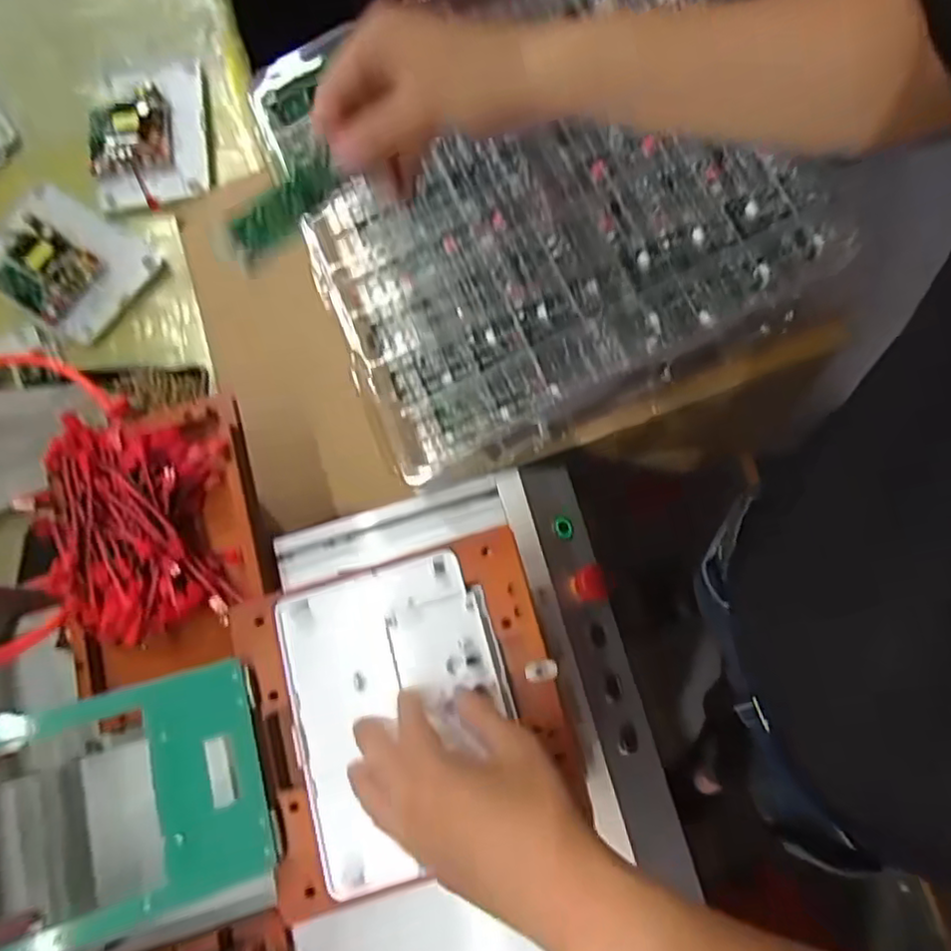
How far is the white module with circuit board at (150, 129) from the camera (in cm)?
74.9
